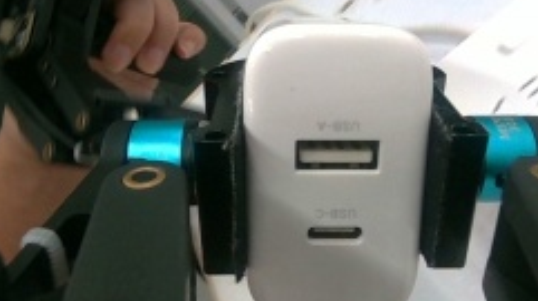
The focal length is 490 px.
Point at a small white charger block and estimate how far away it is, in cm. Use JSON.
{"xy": [338, 76], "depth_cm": 8.7}
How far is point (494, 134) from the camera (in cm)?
8.8
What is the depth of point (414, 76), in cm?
8.7
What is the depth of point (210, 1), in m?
1.860
